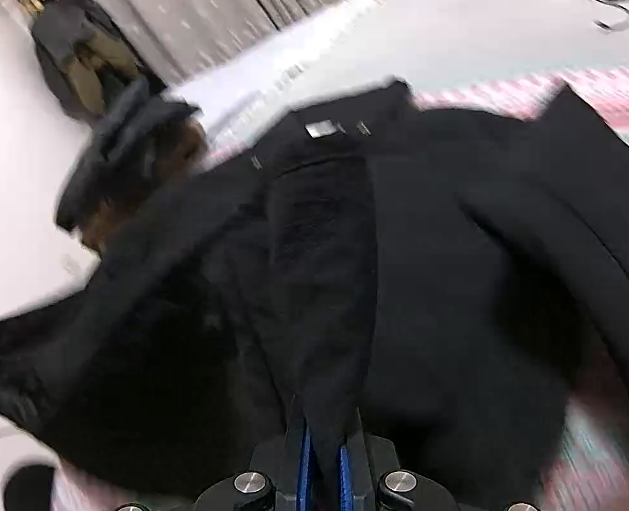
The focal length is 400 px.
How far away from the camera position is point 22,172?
1418 millimetres

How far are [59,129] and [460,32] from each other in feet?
6.59

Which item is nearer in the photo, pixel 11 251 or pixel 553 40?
pixel 553 40

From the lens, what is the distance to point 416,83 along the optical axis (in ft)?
2.28

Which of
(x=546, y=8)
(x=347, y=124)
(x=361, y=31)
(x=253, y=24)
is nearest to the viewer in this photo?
(x=347, y=124)

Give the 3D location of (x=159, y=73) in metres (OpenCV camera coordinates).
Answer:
(-1.021, -1.232, 2.289)

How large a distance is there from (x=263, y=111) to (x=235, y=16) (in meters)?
1.74

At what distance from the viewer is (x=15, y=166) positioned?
1.38 m

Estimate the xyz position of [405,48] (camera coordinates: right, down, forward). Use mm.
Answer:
(206, -493, 824)

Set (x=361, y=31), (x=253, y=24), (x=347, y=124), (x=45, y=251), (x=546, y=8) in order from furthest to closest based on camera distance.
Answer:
(x=253, y=24) > (x=45, y=251) > (x=361, y=31) > (x=546, y=8) > (x=347, y=124)

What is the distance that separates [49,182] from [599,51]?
2061 mm

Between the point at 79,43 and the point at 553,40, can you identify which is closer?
the point at 553,40

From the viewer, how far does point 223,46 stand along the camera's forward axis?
7.488 ft

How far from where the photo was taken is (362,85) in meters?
0.79

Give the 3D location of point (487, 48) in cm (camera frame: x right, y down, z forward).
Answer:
(34.3, -43.4, 67.3)

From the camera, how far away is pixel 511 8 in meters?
0.75

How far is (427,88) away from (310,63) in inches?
18.72

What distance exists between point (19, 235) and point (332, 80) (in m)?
1.34

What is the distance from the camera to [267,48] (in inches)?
55.43

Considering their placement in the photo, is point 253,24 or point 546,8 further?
point 253,24

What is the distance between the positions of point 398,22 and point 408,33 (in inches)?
4.89

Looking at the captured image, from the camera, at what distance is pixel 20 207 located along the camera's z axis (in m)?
1.34

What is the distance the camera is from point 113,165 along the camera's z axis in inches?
25.89
